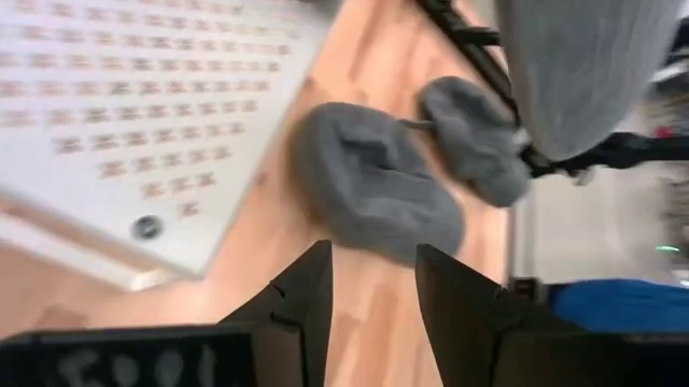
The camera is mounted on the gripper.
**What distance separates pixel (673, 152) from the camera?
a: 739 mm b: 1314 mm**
a: 739 mm

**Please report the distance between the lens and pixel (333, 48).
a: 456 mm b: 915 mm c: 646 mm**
a: 456 mm

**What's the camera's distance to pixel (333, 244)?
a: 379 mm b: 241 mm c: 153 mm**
a: 379 mm

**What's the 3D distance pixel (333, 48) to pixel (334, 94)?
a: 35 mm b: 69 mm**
b: 69 mm

